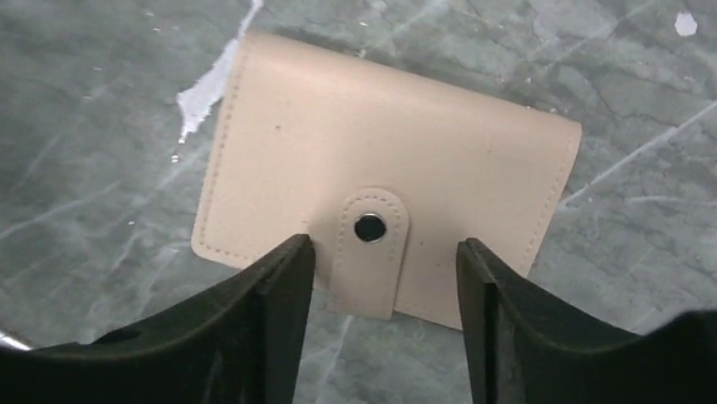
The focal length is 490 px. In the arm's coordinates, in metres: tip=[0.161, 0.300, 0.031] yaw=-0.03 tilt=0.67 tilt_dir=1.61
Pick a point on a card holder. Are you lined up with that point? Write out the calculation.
Card holder: at (389, 164)
Where the gripper would land if lowered straight down: (392, 244)
Error right in the image ≈ -0.001 m
Error up in the image ≈ 0.025 m
Image right, in the arm's axes = (cos(yaw), sin(yaw)) = (cos(-0.03), sin(-0.03)) = (1.000, -0.030)
Image up, in the arm's axes = (-sin(yaw), cos(yaw)) = (0.030, 1.000)
Move = error right × image right + error up × image up = -0.001 × (1.000, -0.030) + 0.025 × (0.030, 1.000) = (0.000, 0.025) m
Goal = tip + move = (0.161, 0.300) + (0.000, 0.025) = (0.161, 0.325) m
Distance to move = √(0.000² + 0.025²) = 0.025 m
Lined up (within 0.02 m)? 0.025 ≥ 0.02, so no
